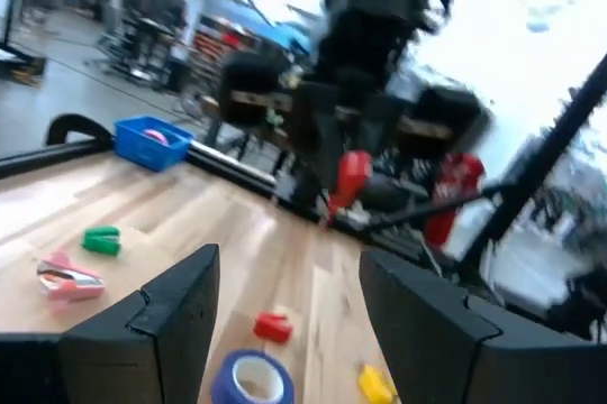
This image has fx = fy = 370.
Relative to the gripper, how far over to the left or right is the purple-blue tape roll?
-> 1.7cm left
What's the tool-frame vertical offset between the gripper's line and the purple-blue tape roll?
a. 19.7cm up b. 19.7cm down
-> b
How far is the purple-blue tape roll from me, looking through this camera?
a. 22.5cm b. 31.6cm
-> b
